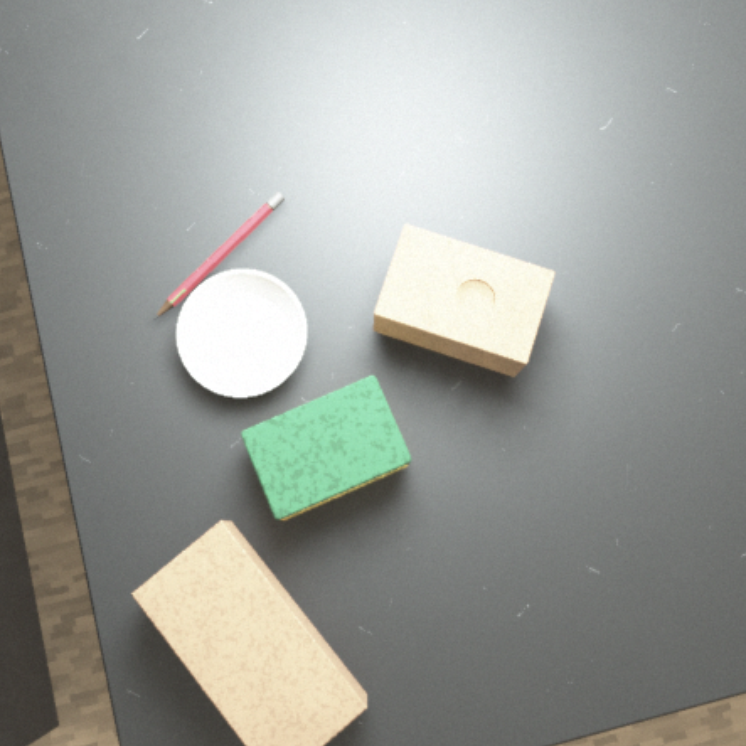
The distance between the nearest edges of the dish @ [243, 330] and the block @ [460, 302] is 4 centimeters.
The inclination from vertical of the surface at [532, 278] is 90°.
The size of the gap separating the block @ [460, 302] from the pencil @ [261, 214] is 9 centimeters.
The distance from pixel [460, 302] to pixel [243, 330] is 15 centimeters.
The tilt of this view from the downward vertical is 9°.
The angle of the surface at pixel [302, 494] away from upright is 90°.
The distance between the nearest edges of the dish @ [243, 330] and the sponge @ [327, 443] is 2 centimeters.
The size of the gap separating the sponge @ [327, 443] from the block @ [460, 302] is 4 centimeters.
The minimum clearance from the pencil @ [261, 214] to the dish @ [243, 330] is 1 centimeter.
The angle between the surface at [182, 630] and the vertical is 90°.
